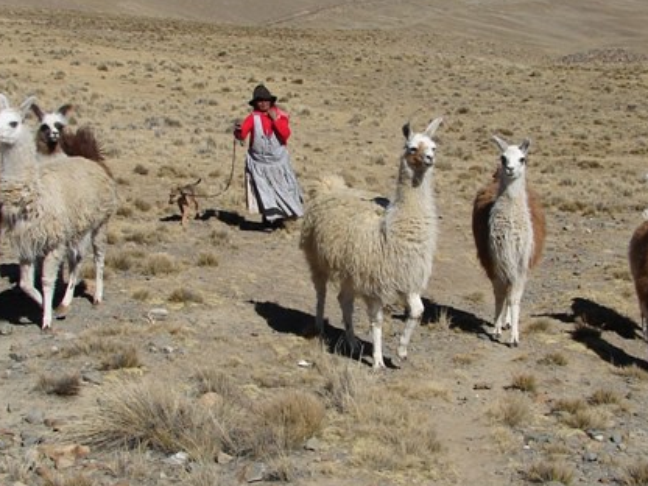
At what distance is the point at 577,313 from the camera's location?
10.9 m

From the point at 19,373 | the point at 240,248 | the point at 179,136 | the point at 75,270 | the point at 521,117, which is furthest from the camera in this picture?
the point at 521,117

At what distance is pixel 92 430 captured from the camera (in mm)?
6606

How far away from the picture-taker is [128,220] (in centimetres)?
1363

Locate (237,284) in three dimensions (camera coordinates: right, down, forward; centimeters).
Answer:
(-95, 45, 1111)

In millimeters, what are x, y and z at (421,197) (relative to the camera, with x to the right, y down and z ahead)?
(834, -395, 8684)

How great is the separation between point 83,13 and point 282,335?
45.4 m

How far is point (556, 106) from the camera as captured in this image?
3110 cm

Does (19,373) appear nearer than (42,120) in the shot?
Yes

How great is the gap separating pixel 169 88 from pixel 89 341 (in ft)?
72.1

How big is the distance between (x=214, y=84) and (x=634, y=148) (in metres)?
13.1

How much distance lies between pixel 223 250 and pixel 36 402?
18.0 feet

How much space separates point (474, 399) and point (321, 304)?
6.32 ft

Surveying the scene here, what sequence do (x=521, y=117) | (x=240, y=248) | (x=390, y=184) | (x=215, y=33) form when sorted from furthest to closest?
(x=215, y=33) > (x=521, y=117) > (x=390, y=184) > (x=240, y=248)

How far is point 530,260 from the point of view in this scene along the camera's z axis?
9.67 metres

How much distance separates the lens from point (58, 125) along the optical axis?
982 cm

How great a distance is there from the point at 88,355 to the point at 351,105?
861 inches

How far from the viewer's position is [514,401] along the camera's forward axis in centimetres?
773

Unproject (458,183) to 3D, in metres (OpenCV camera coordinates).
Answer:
(2.49, -1.11, 18.77)

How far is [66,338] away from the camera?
866 cm

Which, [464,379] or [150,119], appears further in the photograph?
[150,119]

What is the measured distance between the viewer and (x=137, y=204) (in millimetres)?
14440
